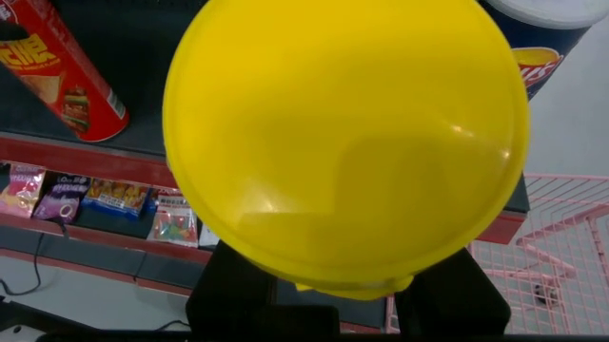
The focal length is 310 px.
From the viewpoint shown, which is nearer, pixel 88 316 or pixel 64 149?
pixel 64 149

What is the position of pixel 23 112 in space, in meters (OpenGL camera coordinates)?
(-0.384, 0.087, -0.436)

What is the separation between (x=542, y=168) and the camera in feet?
4.50

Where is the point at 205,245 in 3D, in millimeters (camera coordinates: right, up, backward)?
(-234, -168, -756)

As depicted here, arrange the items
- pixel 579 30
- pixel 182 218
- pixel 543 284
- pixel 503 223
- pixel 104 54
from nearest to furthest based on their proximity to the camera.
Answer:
pixel 579 30, pixel 503 223, pixel 104 54, pixel 182 218, pixel 543 284

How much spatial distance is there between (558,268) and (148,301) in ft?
4.48

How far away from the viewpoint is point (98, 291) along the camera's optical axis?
3.821ft

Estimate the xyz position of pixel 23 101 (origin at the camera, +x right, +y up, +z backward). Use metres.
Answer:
(-0.394, 0.105, -0.447)

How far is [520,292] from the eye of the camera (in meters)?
1.03

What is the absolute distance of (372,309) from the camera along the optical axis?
1.04 meters

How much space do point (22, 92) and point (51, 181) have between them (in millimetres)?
496

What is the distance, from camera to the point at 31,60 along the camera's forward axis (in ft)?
0.96

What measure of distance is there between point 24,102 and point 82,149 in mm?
145

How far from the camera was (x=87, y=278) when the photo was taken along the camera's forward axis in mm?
1184

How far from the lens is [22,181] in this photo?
84.8 centimetres

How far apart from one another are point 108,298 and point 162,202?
64.1 cm

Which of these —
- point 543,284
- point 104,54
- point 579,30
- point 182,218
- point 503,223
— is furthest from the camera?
point 543,284

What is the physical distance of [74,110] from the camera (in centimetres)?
34.8

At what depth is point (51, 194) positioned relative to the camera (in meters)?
0.83

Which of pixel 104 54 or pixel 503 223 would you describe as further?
pixel 104 54

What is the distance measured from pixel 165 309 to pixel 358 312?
2.229 feet

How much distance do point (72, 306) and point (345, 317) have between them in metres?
0.98

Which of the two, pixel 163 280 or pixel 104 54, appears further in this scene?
pixel 163 280
